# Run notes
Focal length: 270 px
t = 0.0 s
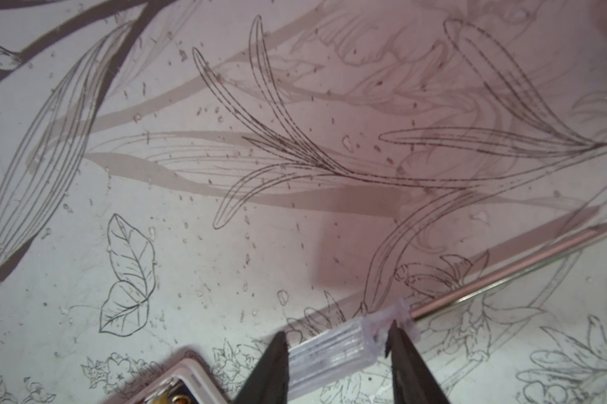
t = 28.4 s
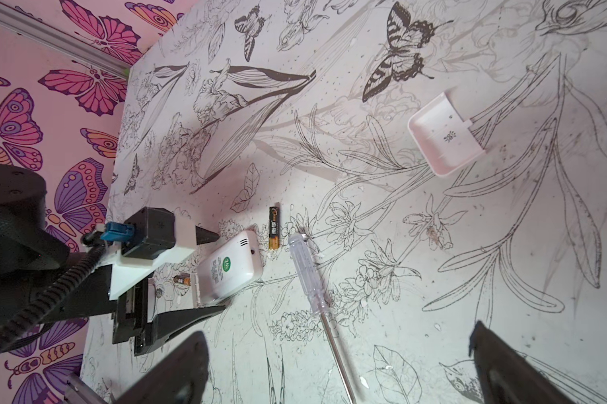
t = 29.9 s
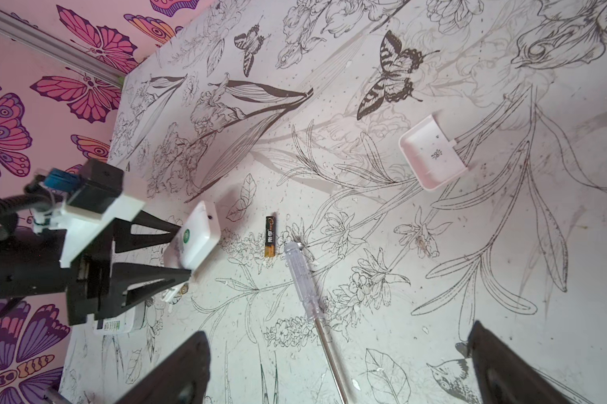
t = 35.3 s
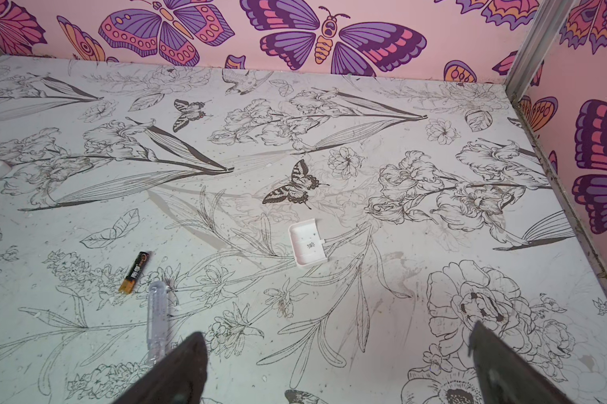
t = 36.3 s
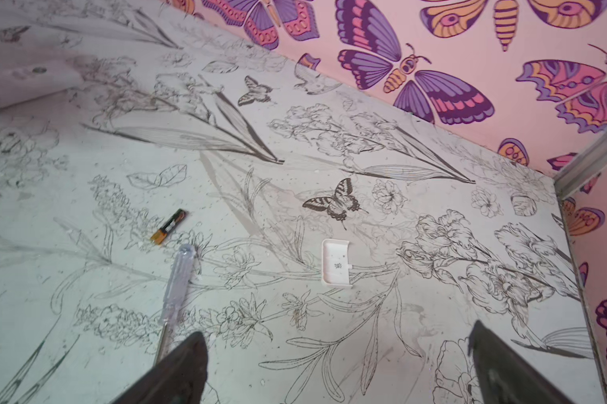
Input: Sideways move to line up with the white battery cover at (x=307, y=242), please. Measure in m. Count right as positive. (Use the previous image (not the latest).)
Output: -0.035
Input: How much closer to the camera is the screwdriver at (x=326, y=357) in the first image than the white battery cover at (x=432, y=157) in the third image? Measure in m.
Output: 0.115
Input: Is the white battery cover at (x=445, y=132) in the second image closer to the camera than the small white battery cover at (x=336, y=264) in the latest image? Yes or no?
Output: yes
